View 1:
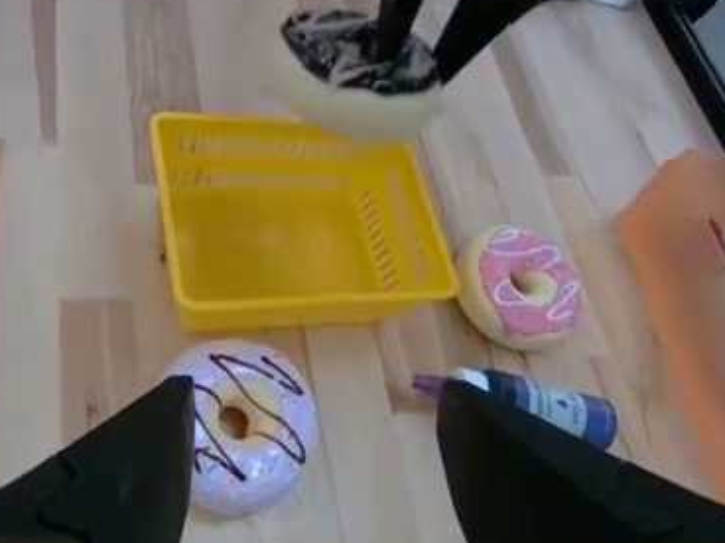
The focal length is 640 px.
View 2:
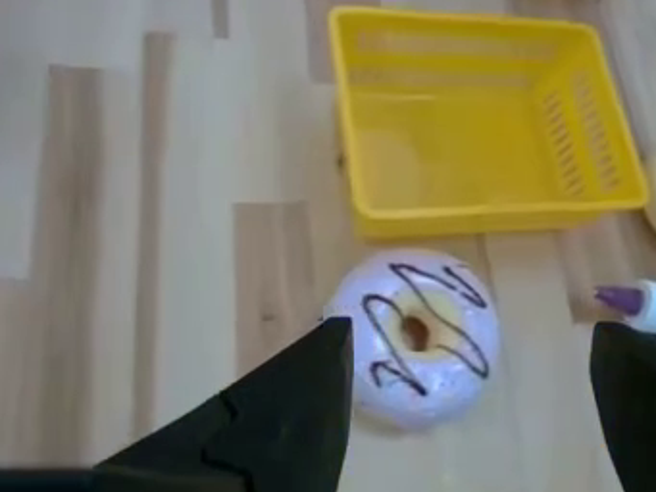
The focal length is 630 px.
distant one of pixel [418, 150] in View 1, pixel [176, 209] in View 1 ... Pixel [418, 150] in View 1
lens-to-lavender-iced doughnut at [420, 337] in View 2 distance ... 0.294m
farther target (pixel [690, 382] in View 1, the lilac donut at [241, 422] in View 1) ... Pixel [690, 382] in View 1
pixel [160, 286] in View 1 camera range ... 0.340m
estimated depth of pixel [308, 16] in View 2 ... 0.374m
